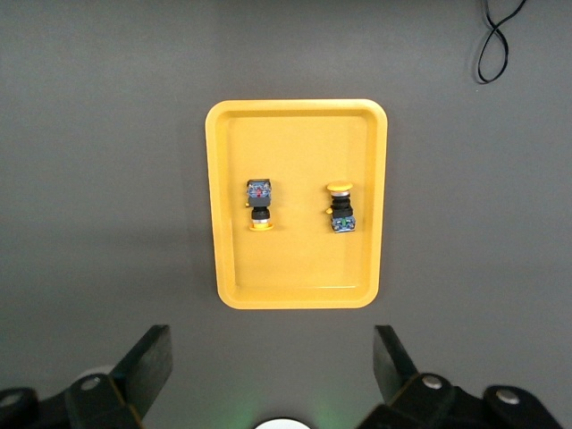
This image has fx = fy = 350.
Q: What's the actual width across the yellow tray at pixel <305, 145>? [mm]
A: 264 mm
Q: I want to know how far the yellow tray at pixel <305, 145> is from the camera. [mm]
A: 533 mm
